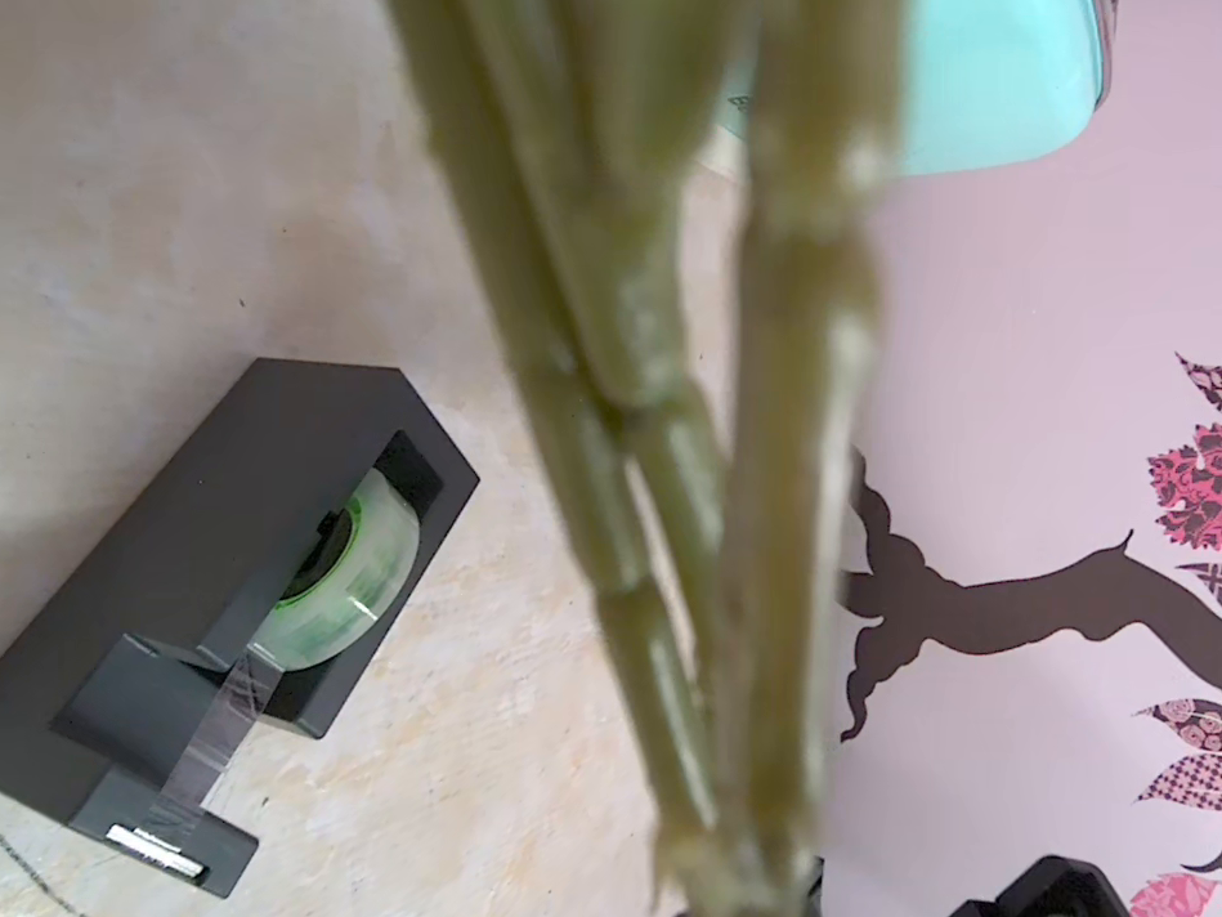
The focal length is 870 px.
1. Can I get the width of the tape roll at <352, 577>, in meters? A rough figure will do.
0.02 m
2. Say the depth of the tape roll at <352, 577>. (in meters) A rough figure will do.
0.20 m
